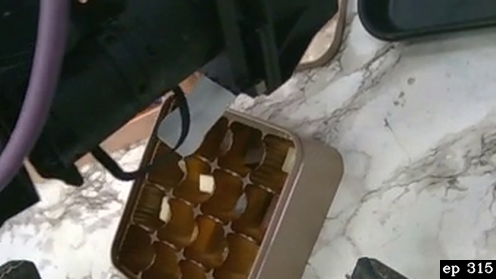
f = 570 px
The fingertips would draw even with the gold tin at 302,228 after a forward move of 19.3 cm.
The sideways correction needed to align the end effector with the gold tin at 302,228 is 7.5 cm right.
